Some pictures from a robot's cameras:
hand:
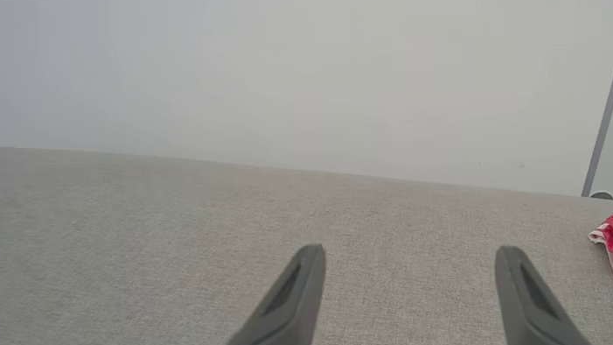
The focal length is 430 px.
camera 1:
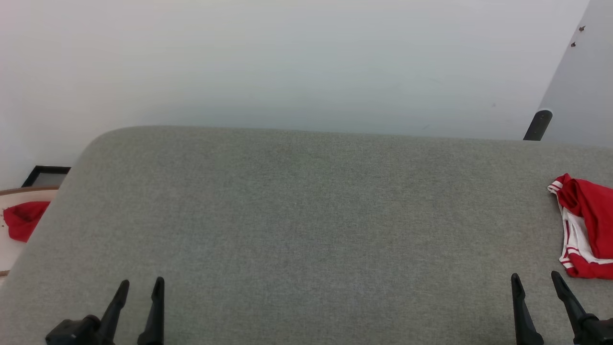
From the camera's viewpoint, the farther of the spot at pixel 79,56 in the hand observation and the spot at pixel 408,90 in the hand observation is the spot at pixel 79,56 in the hand observation.
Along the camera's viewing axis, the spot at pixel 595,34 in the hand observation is 52.2 cm out.
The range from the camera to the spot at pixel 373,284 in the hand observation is 29.5 cm.
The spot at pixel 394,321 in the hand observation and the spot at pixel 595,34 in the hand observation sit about 50.2 cm from each other.
